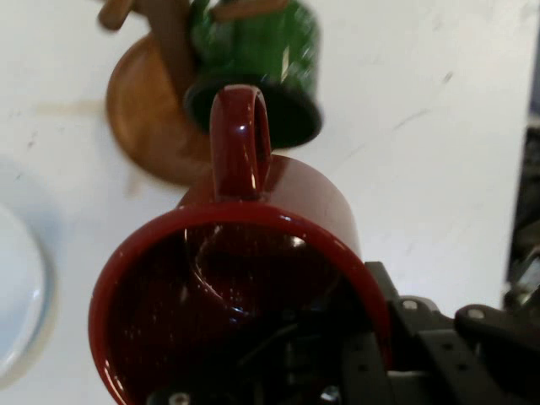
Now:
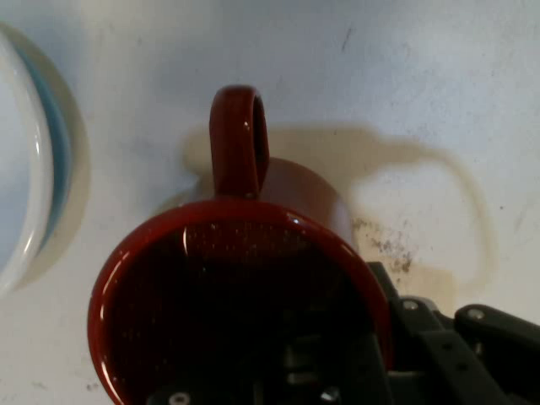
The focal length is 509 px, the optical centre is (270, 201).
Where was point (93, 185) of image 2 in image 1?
[62, 318]
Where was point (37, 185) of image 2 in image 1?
[30, 312]
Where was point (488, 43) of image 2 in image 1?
hidden
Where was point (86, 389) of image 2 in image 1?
out of view
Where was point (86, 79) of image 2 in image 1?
[66, 252]
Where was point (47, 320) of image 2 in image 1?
out of view
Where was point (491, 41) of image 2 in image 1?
hidden
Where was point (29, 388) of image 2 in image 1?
out of view
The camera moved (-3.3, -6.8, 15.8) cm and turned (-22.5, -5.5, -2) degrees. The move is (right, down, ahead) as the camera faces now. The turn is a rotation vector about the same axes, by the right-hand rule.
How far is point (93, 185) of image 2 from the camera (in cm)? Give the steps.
Same point in image 1: (62, 318)
Lens distortion: small
Corrected for the turn = (62, 318) rotated by (22.5, 5.5, 2) degrees = (119, 108)
Shift in y = 108 - 185 = -77 px
Pixels from centre = 108 - 201 = -93 px
Depth = (focal length * move down - pixels from centre * move ahead) / shift = (509 * (-6.8) - (-93) * 15.8) / (-77) = (-3461.2 - (-1469.4)) / (-77) = -1991.8 / (-77) = 25.9 cm
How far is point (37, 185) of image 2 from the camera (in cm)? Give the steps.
Same point in image 1: (30, 312)
Lens distortion: small
Corrected for the turn = (30, 312) rotated by (22.5, 5.5, 2) degrees = (88, 102)
Shift in y = 102 - 185 = -83 px
Pixels from centre = 102 - 201 = -99 px
Depth = (focal length * move down - pixels from centre * move ahead) / shift = (509 * (-6.8) - (-99) * 15.8) / (-83) = (-3461.2 - (-1564.2)) / (-83) = -1897 / (-83) = 22.9 cm
